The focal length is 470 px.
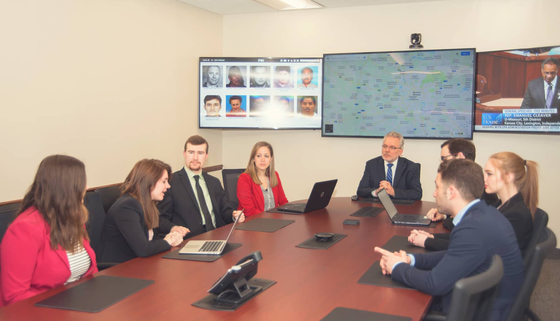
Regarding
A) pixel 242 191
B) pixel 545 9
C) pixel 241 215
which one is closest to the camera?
pixel 241 215

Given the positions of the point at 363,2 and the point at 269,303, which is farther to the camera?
the point at 363,2

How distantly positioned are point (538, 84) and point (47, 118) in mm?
4888

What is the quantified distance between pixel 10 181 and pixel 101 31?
1.67 meters

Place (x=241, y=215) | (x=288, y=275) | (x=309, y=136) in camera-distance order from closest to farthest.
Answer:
1. (x=288, y=275)
2. (x=241, y=215)
3. (x=309, y=136)

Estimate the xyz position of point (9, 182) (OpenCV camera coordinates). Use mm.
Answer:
(-2186, 179, 3748)

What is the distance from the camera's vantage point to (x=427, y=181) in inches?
224

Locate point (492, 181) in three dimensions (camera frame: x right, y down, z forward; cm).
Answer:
(127, 12, 278)

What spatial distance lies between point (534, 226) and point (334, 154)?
360cm

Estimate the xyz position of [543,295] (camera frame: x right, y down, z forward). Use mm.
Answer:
(2245, 1147, 3981)

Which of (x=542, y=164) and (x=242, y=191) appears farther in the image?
(x=542, y=164)

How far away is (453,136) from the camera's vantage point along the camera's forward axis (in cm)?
542

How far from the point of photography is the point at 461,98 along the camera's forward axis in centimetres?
534

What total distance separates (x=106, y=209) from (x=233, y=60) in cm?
294

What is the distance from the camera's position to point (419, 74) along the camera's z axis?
18.0 ft

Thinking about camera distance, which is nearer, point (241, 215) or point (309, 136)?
point (241, 215)

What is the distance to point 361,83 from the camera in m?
5.72

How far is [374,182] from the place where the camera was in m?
4.58

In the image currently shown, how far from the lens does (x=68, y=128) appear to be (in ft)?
13.8

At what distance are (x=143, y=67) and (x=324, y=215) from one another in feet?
9.13

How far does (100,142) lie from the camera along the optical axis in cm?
455

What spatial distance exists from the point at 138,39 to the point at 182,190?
228cm

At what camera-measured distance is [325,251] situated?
2.49 meters
